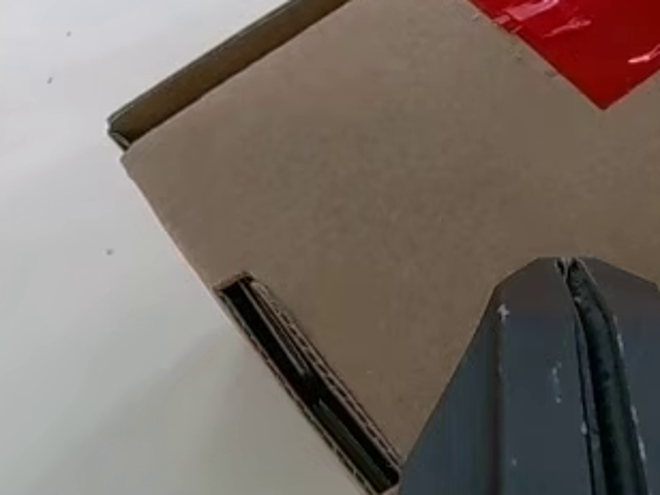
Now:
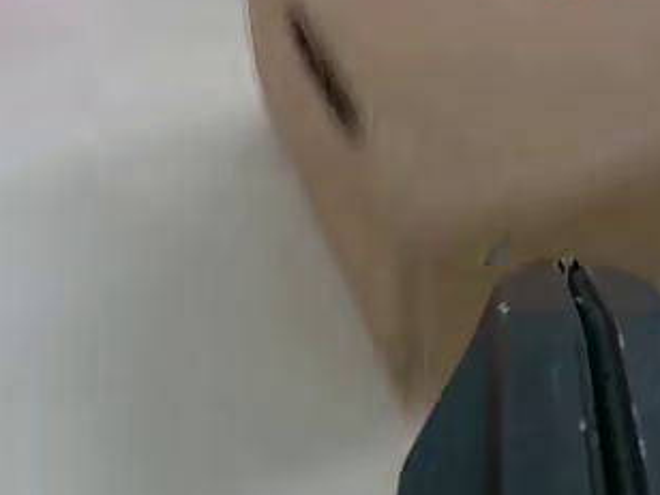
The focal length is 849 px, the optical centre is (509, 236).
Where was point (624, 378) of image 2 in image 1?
on the gripper
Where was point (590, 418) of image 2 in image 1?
on the gripper
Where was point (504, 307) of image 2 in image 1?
on the gripper
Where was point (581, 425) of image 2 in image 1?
on the gripper
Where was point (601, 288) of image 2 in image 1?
on the gripper
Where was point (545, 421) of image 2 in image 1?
on the gripper
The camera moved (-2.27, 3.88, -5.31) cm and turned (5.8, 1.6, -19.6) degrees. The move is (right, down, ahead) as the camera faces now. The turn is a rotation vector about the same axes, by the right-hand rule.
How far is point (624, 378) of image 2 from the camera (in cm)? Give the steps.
Match in image 1: it moves with the camera, so can't triangulate
Estimated depth ≈ 6.7 cm
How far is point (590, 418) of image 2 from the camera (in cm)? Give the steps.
Match in image 1: it moves with the camera, so can't triangulate
Estimated depth ≈ 6.4 cm
